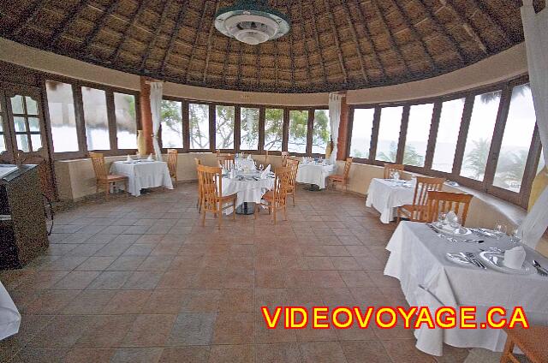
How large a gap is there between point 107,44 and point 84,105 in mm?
1452

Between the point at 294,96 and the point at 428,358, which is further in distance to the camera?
the point at 294,96

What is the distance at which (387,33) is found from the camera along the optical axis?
5262mm

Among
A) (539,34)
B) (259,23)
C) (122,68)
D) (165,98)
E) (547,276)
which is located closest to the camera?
(547,276)

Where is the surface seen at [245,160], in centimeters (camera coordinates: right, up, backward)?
(-78, 57, -668)

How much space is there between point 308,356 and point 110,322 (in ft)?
5.38

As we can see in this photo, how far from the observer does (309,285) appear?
8.61ft

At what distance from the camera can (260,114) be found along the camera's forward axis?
8062 millimetres

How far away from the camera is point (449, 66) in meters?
4.79

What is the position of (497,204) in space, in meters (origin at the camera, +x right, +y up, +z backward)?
(2.87, -0.29, -3.14)

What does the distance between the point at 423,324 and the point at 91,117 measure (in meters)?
7.12

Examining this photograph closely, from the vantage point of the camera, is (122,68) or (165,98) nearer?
(122,68)

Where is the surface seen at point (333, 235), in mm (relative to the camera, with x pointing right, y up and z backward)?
(970, -873, -3992)

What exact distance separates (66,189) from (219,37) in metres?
5.00

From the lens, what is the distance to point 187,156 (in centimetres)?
748

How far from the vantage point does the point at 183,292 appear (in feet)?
8.02

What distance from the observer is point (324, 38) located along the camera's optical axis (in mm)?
6109

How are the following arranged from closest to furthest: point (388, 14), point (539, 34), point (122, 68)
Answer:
point (539, 34) → point (388, 14) → point (122, 68)

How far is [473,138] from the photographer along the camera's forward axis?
4199mm

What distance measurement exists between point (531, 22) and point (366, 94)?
4.54 m

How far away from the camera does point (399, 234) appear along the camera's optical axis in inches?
96.4

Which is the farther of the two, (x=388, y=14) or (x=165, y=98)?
(x=165, y=98)

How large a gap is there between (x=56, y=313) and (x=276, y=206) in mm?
3112
